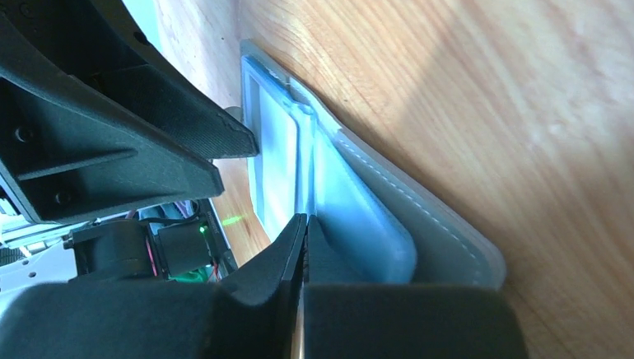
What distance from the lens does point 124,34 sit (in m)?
0.169

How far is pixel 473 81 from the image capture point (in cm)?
6.8

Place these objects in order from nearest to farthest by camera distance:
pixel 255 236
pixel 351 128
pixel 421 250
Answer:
pixel 421 250 → pixel 351 128 → pixel 255 236

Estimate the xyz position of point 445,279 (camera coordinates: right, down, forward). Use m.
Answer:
(0.030, 0.024, 0.083)

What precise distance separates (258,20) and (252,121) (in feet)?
0.153

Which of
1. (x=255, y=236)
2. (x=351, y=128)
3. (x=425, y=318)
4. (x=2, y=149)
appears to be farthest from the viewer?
(x=255, y=236)

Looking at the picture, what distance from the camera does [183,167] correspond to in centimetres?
14.1

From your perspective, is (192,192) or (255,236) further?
(255,236)

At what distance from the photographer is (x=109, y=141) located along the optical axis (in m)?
0.141

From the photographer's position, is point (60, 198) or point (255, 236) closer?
point (60, 198)

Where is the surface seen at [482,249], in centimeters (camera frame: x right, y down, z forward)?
(3.4, 1.4, 7.3)

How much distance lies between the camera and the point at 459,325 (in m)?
0.031

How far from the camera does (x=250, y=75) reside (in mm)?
164

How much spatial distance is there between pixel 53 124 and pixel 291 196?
0.100 m

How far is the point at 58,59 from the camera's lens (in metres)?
0.162

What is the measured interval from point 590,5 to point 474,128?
0.089ft

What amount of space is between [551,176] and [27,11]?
20.2 cm

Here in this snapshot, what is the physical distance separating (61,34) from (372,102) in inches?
6.18

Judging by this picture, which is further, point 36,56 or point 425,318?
point 36,56

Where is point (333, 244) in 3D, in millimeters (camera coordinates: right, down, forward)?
(6, 22, 124)

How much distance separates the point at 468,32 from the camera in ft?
0.218

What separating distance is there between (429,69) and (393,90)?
1.4 cm

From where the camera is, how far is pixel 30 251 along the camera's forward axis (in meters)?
0.606
